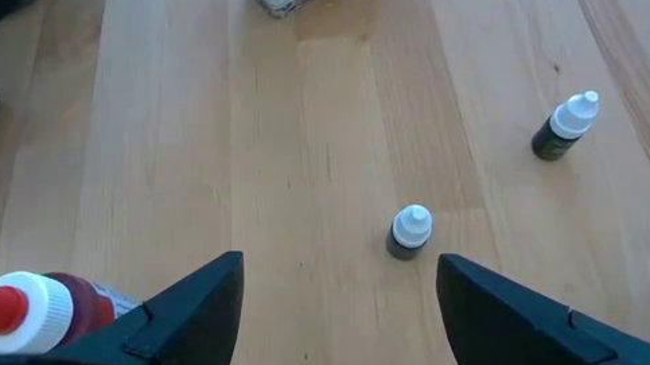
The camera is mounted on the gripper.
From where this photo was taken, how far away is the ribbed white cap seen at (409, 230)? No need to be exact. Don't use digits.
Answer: twenty centimetres
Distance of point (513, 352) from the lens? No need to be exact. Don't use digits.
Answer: seven centimetres
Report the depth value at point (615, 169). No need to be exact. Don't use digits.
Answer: twenty-five centimetres
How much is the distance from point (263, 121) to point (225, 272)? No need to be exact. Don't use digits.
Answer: nineteen centimetres
